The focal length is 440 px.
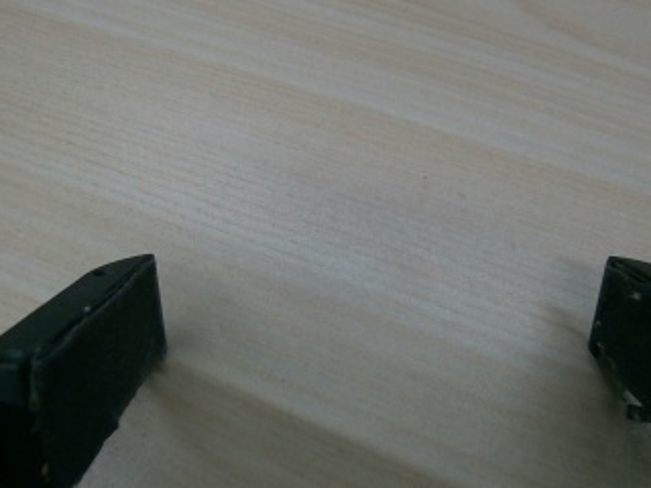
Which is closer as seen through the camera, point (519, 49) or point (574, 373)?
point (574, 373)

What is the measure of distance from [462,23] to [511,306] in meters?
0.09

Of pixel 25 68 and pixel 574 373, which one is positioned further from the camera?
pixel 25 68

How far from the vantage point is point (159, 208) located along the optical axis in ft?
0.37

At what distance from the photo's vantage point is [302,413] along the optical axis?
0.09m

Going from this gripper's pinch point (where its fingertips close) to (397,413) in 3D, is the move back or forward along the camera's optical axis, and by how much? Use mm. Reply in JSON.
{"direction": "back", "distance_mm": 21}

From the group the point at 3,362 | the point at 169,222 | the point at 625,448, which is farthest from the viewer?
the point at 169,222

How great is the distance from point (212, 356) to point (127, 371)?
0.03 metres

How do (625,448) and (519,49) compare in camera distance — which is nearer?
(625,448)

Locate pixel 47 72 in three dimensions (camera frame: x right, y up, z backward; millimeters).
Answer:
(-84, 52, -135)

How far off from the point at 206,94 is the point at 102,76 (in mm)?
33

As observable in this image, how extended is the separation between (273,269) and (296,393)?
29mm

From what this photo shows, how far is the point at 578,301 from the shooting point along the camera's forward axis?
0.332 feet

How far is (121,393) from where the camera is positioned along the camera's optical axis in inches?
2.81

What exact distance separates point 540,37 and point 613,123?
1.46 inches

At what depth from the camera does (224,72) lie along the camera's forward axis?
133 millimetres

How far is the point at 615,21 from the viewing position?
0.14 m

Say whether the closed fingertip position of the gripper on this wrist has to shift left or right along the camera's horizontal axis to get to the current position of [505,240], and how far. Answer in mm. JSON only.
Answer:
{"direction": "right", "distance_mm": 33}

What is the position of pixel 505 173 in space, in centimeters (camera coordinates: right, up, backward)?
(4.8, 1.9, -11.6)

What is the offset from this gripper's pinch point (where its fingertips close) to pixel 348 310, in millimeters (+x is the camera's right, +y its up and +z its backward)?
(-6, -9, 11)

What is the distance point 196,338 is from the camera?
0.325ft

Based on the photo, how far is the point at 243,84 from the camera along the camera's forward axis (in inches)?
5.17

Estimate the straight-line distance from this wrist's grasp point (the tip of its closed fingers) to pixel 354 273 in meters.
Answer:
0.008

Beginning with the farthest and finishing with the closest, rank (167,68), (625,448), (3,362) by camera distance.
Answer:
(167,68)
(625,448)
(3,362)

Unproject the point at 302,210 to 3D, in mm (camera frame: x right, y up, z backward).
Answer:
(-6, 8, -113)

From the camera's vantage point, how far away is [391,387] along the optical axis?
0.09 metres

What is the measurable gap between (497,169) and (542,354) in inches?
1.93
